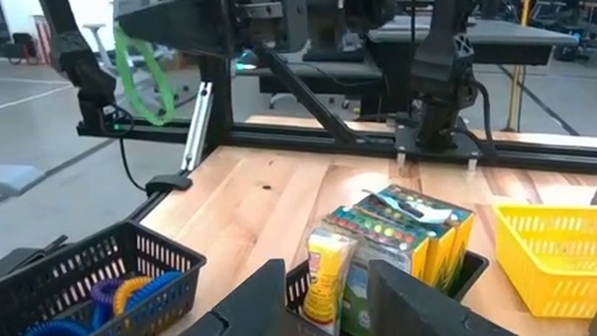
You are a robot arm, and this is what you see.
The yellow-green crayon box near (x=393, y=243) lies ahead of the gripper tips, along the gripper axis, by 153 mm.
The off-center distance of the black slatted basket near (x=40, y=295) from the gripper centerline is 218 mm to the left.
The side-to-side move that centers the gripper on the yellow-green crayon box near (x=393, y=243) is 57 mm to the right.
